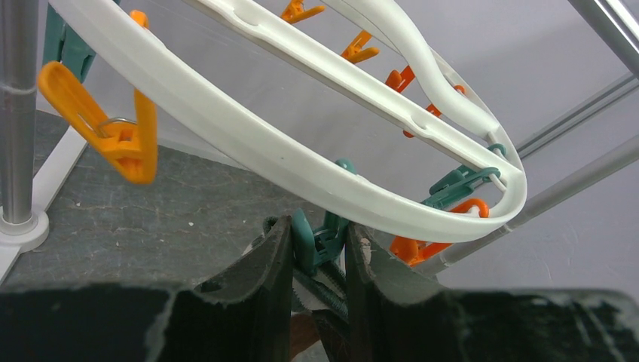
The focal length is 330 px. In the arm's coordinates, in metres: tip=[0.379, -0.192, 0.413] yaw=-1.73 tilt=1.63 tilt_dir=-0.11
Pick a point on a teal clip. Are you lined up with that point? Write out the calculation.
Teal clip: at (318, 244)
Going straight down, the gripper lands: below the picture
Offset right in the picture ~ -0.001 m
Offset up in the picture ~ -0.012 m, after correcting for the viewing angle (in raw pixels, the point is above the landing spot)
Picture right, in the arm's axes = (cos(yaw), sin(yaw)) = (cos(-1.73), sin(-1.73)) = (-0.159, -0.987)
Picture up, in the arm's axes = (-sin(yaw), cos(yaw)) = (0.987, -0.159)
Move = offset right * picture right + offset up * picture up = -0.001 * (-0.159, -0.987) + (-0.012) * (0.987, -0.159) = (-0.012, 0.003) m
New position = tip + move = (0.379, -0.192) + (-0.012, 0.003) = (0.367, -0.189) m
Length of the move = sqrt((-0.012)**2 + 0.003**2) = 0.012 m
Lined up (within 0.02 m)? 0.012 < 0.02, so yes
